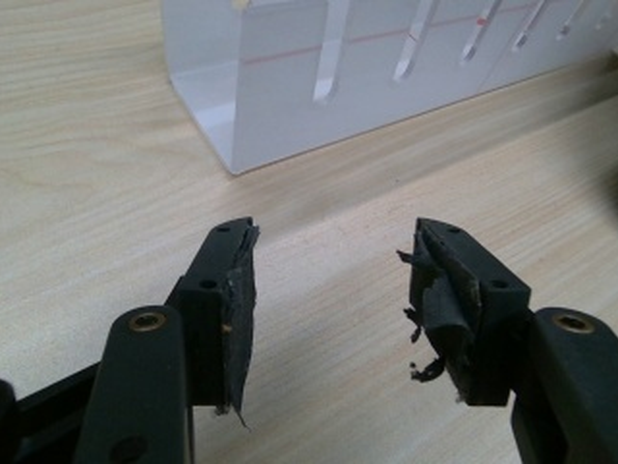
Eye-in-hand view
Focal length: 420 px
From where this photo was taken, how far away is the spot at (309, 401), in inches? The camera is 5.0 in from the spot at (309, 401).
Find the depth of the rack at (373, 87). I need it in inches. Roughly 6.7 in from the viewpoint.
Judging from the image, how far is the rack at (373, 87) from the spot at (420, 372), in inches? I get 4.3 in.
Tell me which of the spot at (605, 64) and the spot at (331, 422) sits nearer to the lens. The spot at (331, 422) sits closer.
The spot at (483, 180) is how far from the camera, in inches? 7.7 in from the camera.
